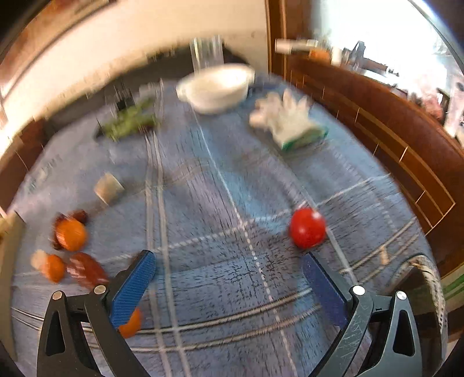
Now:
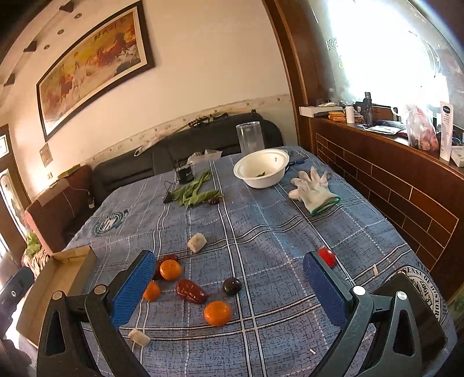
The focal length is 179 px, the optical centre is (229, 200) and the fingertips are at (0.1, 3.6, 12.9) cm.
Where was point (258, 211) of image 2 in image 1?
[199, 138]
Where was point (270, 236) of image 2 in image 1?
[212, 178]
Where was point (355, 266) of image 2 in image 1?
[355, 245]
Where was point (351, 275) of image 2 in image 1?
[350, 259]
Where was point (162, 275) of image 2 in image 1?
[61, 243]
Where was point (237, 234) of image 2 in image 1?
[164, 173]
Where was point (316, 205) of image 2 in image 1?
[291, 134]
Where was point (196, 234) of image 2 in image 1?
[107, 176]
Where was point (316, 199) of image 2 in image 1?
[290, 127]
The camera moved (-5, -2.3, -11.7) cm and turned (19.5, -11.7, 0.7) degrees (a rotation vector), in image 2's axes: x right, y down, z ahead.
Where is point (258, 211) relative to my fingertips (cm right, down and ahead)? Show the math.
Same point in image 1: (199, 138)
Lens distortion: small
Without the rotation = (199, 138) rotated by (-19.5, 11.7, -0.7) degrees = (236, 202)
Shift in x = 236 - 258 = -22 px
Pixels from centre = 236 - 229 = 7 px
Depth = (focal length * move right - pixels from centre * move ahead) / shift = (179 * (-5) - 7 * (-11.7)) / (-22) = (-895 - (-81.9)) / (-22) = -813.1 / (-22) = 37.0 cm
Right of the camera: about 6.1 cm
Down from the camera: about 2.4 cm
From the fingertips = (right, down, depth) - fingertips = (6.1, 2.4, 37.0) - (0.1, 3.6, 12.9) = (6.0, -1.2, 24.1) cm
Would closing now pinch that exact spot? no
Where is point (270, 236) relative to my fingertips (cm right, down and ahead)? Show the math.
Same point in image 1: (212, 178)
Lens distortion: too large to triangulate
Estimated depth: about 29.1 cm
Right of the camera: about 7.0 cm
Down from the camera: about 6.2 cm
From the fingertips = (right, down, depth) - fingertips = (7.0, 6.2, 29.1) - (0.1, 3.6, 12.9) = (6.9, 2.6, 16.2) cm
Would closing now pinch that exact spot? no
